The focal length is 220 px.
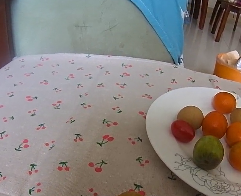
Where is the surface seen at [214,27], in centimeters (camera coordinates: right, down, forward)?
(99.1, -81.8, 221.6)

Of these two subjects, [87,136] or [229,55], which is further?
[229,55]

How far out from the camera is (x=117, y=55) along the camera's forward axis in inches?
15.57

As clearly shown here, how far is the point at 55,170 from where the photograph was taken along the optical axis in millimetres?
182

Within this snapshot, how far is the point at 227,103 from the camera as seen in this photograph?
10.36 inches

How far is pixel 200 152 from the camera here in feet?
0.601

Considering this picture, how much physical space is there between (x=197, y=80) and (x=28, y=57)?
0.312 m

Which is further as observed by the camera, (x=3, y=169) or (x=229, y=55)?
(x=229, y=55)

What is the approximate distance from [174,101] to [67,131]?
135mm

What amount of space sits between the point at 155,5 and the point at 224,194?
29.4 centimetres

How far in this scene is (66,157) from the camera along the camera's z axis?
197 mm

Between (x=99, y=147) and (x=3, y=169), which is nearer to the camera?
(x=3, y=169)

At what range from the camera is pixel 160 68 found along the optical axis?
374 millimetres

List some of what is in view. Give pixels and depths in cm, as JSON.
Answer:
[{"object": "desk", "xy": [35, 133], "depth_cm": 22.3}]

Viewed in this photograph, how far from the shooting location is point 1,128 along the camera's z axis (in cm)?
22.5

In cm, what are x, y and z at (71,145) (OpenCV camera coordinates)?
(-4.8, 4.6, 21.0)

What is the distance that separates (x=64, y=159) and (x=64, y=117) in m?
0.067

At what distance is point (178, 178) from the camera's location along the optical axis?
18.5 cm
